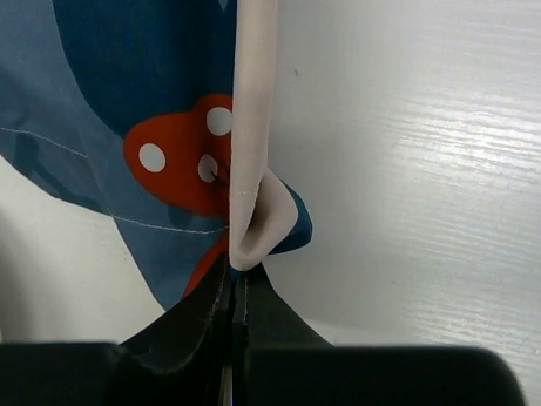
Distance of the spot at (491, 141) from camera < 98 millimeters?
no
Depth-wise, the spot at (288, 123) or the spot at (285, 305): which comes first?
the spot at (285, 305)
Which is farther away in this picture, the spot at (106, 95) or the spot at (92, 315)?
the spot at (92, 315)
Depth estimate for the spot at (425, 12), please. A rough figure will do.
roughly 198 millimeters
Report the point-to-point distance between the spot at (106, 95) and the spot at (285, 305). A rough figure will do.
roughly 95 millimeters
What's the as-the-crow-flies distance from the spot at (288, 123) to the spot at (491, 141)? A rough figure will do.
roughly 87 millimeters
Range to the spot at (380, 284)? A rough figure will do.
roughly 211 millimeters
